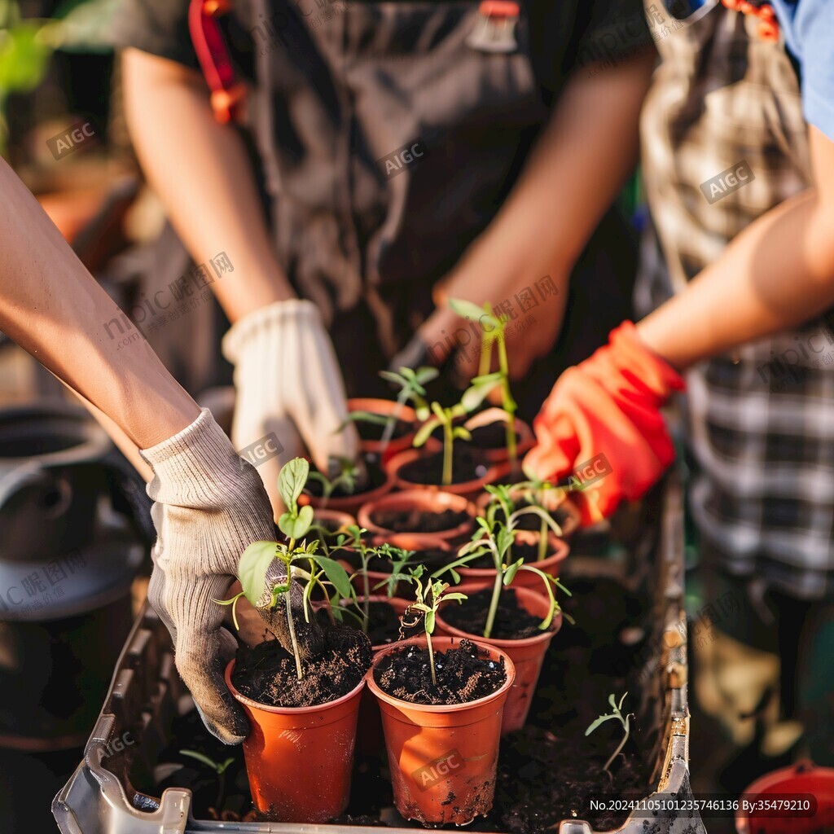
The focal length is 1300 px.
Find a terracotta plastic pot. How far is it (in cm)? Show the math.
Position in the image: (443, 748)
Edge pixels: (441, 637), (443, 824)
Apparent size = √((443 - 441)² + (824 - 637)²) = 187 px
Real size ≈ 10.2 cm
Depth = focal length × real size / apparent size = 1300 × 10.2 / 187 = 70.9 cm
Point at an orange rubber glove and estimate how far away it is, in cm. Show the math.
Position in the image: (607, 423)
Edge pixels: (582, 523), (635, 329)
Apparent size = √((635 - 582)² + (523 - 329)²) = 201 px
Real size ≈ 14.8 cm
Depth = focal length × real size / apparent size = 1300 × 14.8 / 201 = 95.7 cm
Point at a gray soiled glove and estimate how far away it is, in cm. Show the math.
Position in the image: (208, 561)
Edge pixels: (200, 414), (228, 741)
Apparent size = √((228 - 200)² + (741 - 414)²) = 328 px
Real size ≈ 18.4 cm
Depth = focal length × real size / apparent size = 1300 × 18.4 / 328 = 72.9 cm
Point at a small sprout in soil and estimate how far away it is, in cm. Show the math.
Position in the image: (290, 558)
Edge pixels: (299, 458), (299, 678)
Apparent size = 678 - 458 = 220 px
Real size ≈ 12.0 cm
Depth = focal length × real size / apparent size = 1300 × 12.0 / 220 = 70.9 cm
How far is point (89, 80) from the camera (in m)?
1.179
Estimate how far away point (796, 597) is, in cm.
106.4
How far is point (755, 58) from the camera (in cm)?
98.4
